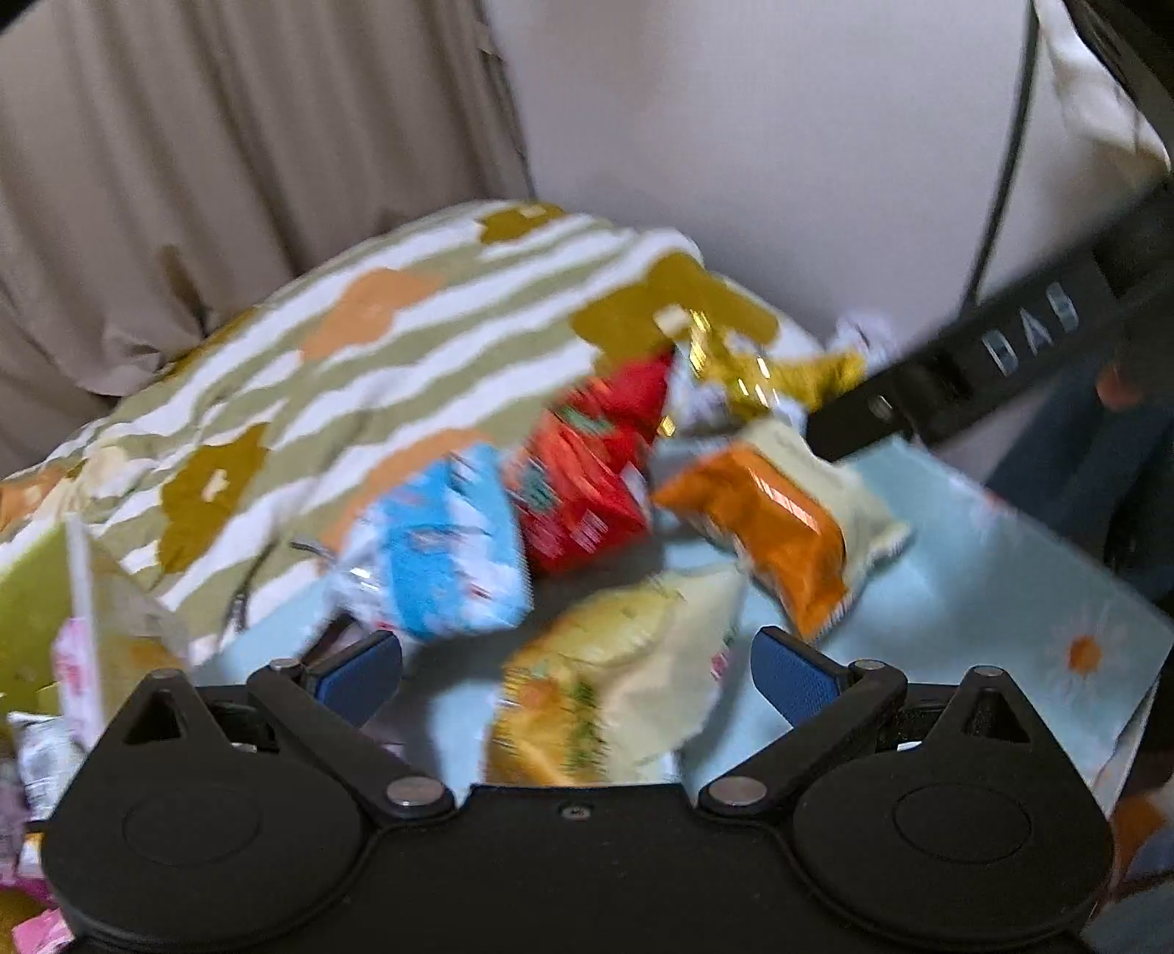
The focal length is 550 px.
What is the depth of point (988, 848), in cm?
3.9
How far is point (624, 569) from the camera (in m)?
0.276
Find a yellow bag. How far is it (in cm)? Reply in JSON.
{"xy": [610, 683], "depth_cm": 17.1}
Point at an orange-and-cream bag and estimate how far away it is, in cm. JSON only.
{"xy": [786, 529], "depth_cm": 22.5}
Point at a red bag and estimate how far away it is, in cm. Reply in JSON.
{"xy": [588, 470], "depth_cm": 22.7}
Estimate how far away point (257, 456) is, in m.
0.652
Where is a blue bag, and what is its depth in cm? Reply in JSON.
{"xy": [441, 551], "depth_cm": 20.7}
